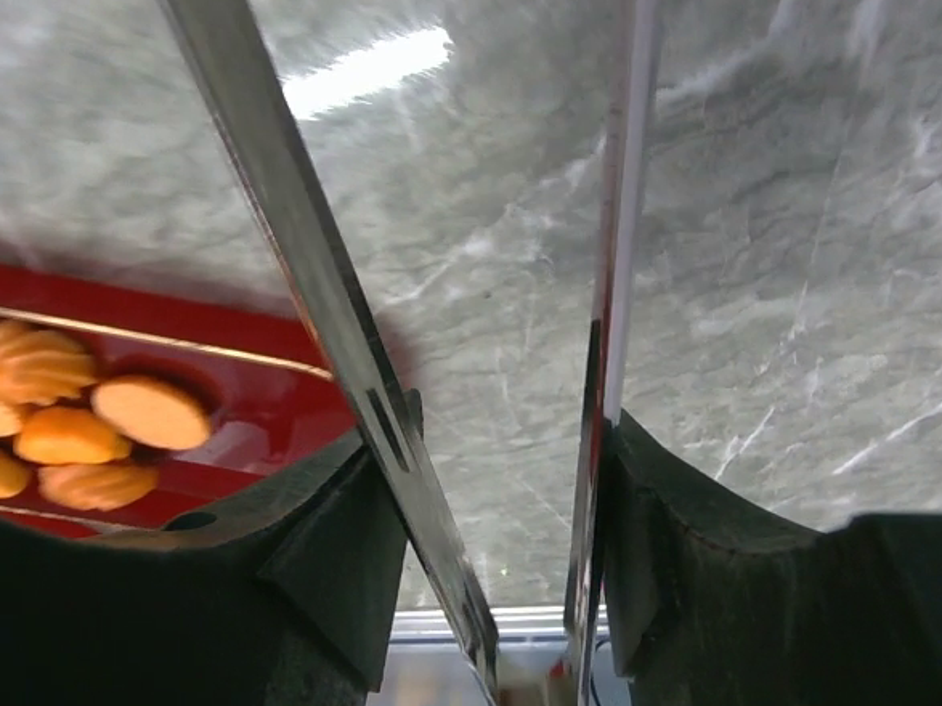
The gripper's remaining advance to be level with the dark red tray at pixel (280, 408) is 4.7 cm.
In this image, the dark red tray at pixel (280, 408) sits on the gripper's left.
